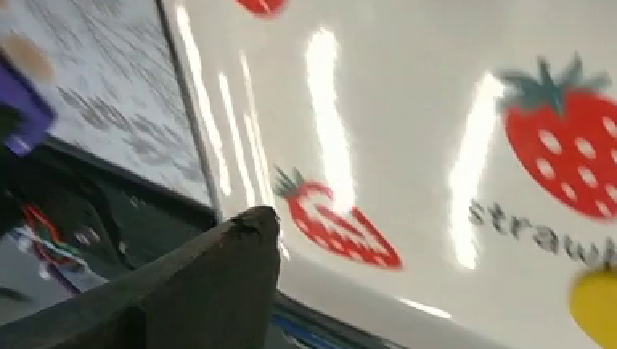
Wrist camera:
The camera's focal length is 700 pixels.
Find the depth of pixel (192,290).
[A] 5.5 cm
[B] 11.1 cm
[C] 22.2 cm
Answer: B
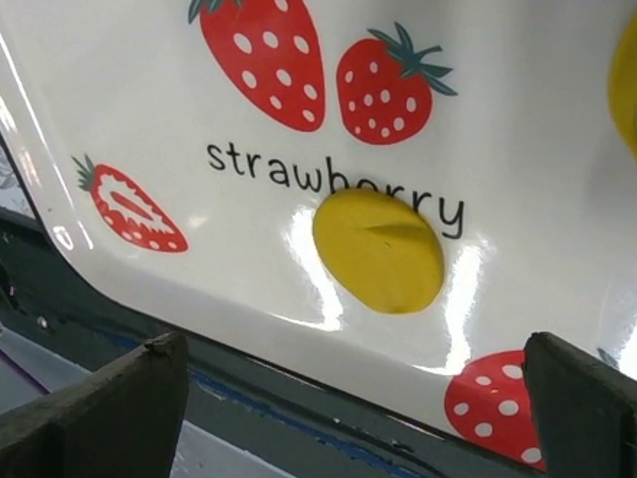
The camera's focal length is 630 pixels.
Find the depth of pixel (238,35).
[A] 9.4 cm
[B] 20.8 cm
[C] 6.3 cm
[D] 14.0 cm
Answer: B
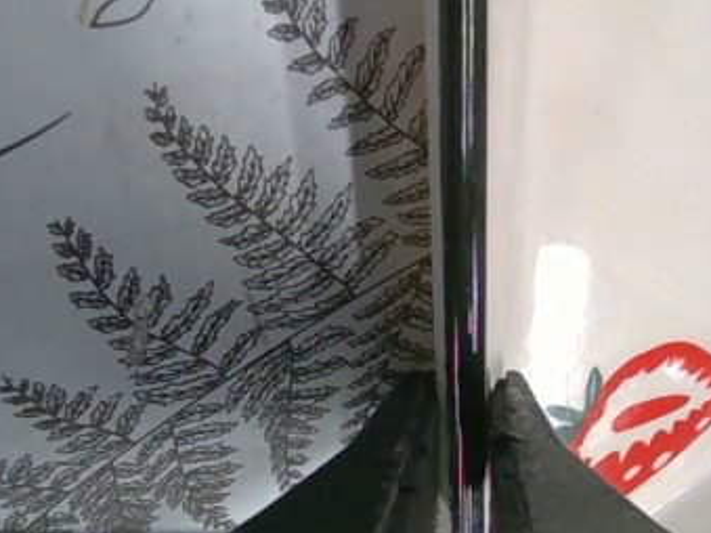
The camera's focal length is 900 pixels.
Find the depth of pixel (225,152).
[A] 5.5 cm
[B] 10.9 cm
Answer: B
